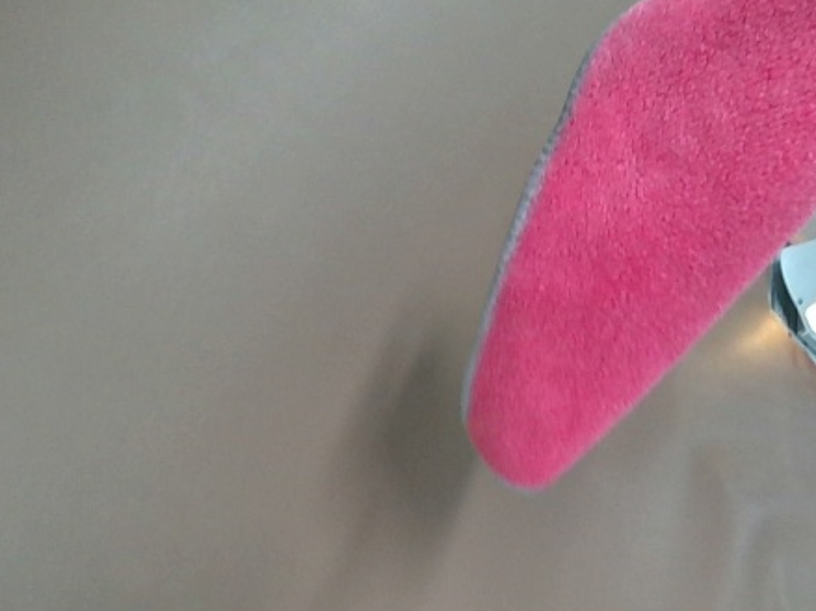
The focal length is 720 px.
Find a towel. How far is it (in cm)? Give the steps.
Location: (725, 177)
Endpoints: (588, 64), (784, 242)
Apparent size = sqrt((784 - 588)**2 + (242 - 64)**2) = 265 px
Real size ~ 8.4 cm
Depth = focal length * real size / apparent size = 720 * 8.4 / 265 = 22.8 cm
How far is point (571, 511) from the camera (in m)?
0.549
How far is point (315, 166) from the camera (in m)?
0.508
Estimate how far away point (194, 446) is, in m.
0.375
